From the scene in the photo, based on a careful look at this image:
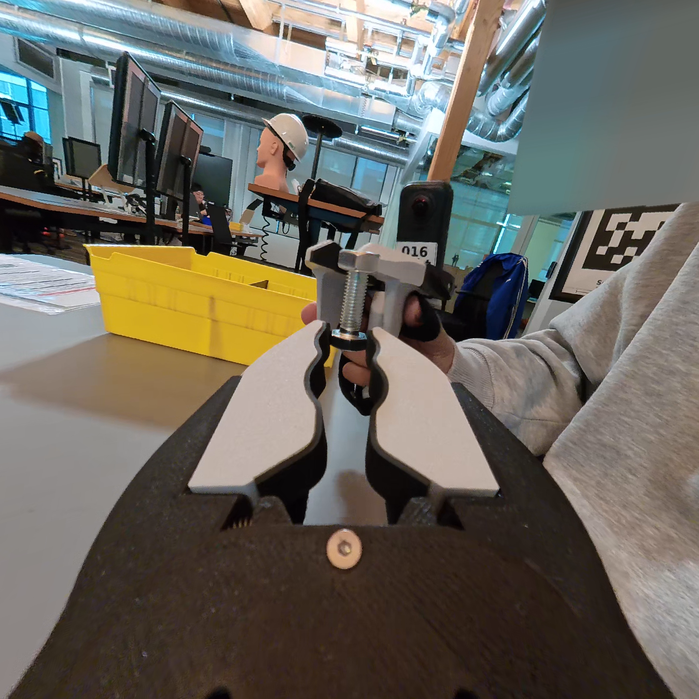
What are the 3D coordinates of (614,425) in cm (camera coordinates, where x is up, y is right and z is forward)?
(-6.0, 20.8, 23.1)

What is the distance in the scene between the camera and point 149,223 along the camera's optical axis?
1020 millimetres

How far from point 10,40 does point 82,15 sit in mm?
2545

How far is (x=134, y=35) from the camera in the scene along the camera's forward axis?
3.874m

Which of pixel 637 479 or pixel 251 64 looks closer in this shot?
pixel 637 479

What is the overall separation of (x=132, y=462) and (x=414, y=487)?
215 mm

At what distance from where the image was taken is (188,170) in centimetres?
122.8

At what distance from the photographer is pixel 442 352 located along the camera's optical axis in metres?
0.261

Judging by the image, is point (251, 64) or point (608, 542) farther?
point (251, 64)

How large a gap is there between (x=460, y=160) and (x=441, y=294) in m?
6.037

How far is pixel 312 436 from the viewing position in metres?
0.075

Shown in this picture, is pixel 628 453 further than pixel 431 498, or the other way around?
pixel 628 453

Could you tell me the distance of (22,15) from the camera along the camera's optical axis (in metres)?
4.120

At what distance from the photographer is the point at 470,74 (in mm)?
2319

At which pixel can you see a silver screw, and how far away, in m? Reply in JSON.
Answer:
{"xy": [343, 548], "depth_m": 0.052}

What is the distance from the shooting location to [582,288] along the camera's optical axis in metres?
0.761

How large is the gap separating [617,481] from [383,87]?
15.882ft

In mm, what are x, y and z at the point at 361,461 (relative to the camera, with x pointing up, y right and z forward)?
(-97, 11, 255)
